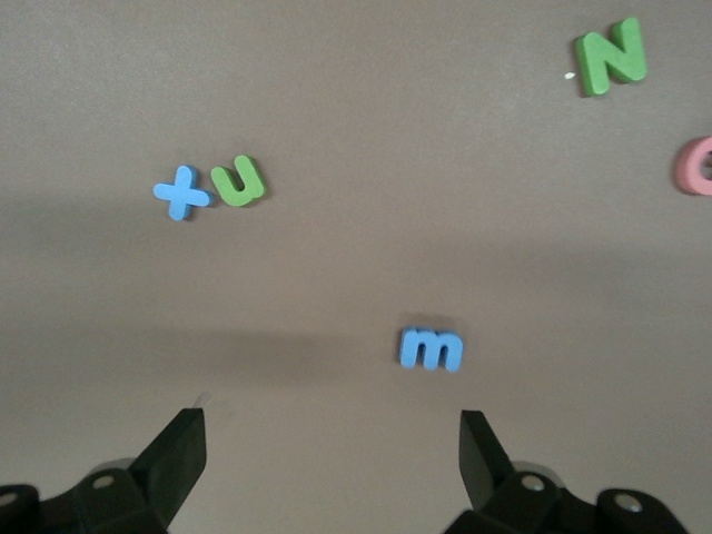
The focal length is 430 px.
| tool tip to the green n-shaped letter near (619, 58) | 0.235 m |
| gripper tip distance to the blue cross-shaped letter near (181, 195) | 0.150 m |
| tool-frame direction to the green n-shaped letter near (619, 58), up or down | up |
